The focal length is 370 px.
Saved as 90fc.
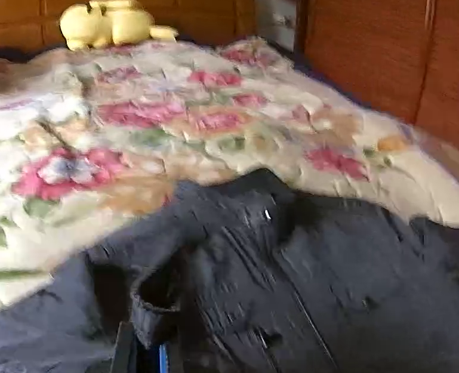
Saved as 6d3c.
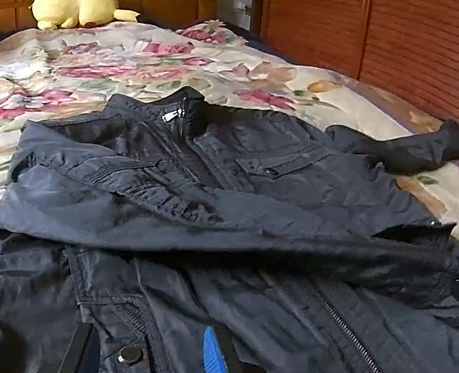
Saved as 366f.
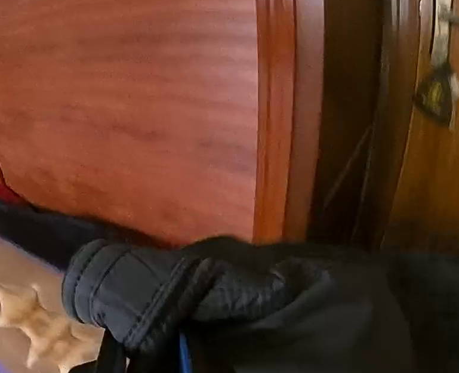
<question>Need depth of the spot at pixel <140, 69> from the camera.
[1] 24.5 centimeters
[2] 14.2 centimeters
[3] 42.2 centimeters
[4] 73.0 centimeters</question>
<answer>[3]</answer>
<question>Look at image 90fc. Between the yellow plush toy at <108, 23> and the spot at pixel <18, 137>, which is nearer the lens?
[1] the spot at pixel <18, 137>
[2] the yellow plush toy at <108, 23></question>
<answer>[1]</answer>
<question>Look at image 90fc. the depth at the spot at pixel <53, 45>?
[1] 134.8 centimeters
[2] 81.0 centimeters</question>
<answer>[1]</answer>
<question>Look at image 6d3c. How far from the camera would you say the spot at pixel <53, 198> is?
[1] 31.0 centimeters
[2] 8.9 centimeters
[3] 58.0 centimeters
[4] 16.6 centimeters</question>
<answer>[1]</answer>
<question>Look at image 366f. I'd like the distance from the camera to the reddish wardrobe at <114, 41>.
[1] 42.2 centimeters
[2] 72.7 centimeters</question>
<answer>[1]</answer>
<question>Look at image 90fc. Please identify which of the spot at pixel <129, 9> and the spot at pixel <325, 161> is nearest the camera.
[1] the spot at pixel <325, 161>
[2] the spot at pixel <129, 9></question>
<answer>[1]</answer>
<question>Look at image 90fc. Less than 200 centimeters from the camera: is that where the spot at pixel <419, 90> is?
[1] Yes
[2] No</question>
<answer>[1]</answer>
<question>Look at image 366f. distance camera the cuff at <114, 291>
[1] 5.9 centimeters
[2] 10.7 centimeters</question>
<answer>[2]</answer>
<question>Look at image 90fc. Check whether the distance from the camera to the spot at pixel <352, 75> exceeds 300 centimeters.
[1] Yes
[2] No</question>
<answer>[2]</answer>
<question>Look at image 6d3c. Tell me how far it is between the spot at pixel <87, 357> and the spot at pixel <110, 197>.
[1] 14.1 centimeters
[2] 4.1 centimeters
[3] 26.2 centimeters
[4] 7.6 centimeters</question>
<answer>[3]</answer>
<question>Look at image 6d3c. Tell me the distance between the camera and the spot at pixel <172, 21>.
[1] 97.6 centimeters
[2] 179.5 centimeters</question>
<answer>[2]</answer>
